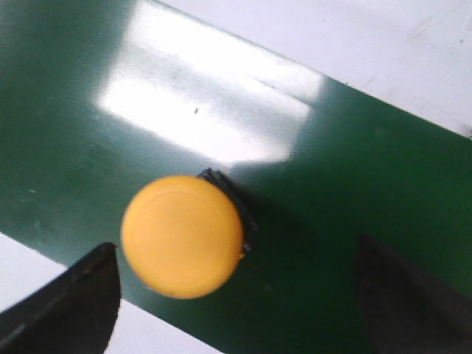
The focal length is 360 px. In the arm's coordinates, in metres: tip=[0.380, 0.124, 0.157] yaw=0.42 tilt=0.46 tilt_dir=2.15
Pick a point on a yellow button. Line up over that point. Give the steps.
Yellow button: at (182, 228)
Where the gripper would land: (242, 268)
Error right in the picture ~ -0.018 m
Error up in the picture ~ 0.014 m
Picture right, in the arm's axes = (cos(yaw), sin(yaw)) = (cos(0.42), sin(0.42)) = (0.913, 0.408)
Picture up, in the arm's axes = (-sin(yaw), cos(yaw)) = (-0.408, 0.913)
Move = error right * picture right + error up * picture up = -0.018 * (0.913, 0.408) + 0.014 * (-0.408, 0.913) = (-0.022, 0.005) m
Goal = tip + move = (0.380, 0.124) + (-0.022, 0.005) = (0.358, 0.129) m
Length of the move = sqrt((-0.022)**2 + 0.005**2) = 0.023 m
Lined up already (within 0.02 m)? 0.023 >= 0.02, so no
